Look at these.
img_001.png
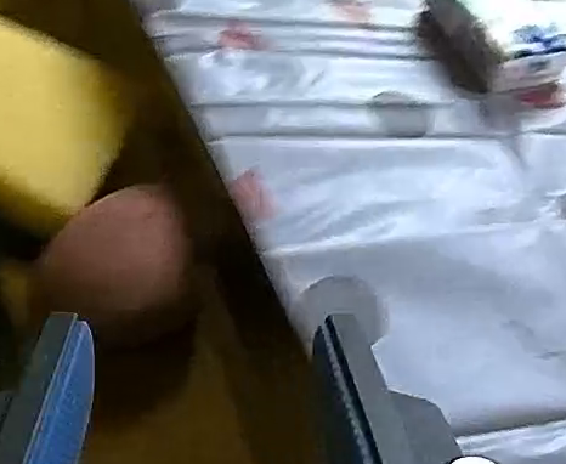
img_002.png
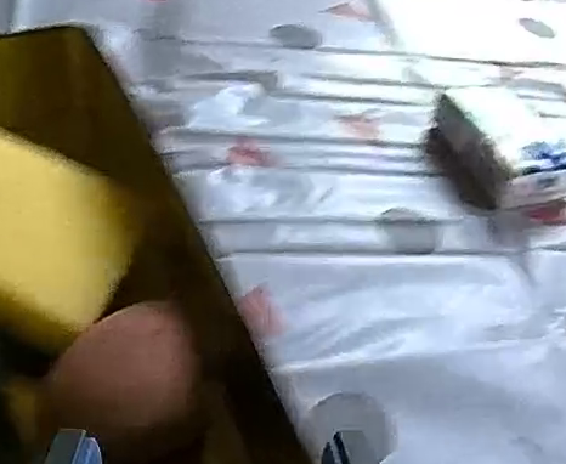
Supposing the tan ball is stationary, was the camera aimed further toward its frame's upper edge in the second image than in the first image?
yes
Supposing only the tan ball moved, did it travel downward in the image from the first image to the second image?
yes
